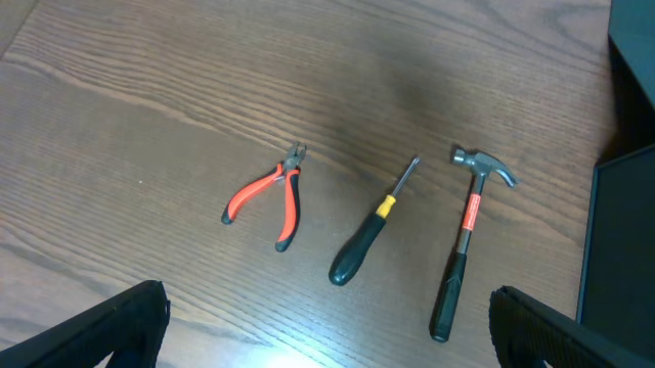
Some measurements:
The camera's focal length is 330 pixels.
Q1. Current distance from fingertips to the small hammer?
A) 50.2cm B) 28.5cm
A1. B) 28.5cm

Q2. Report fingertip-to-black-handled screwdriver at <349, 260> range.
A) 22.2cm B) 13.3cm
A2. A) 22.2cm

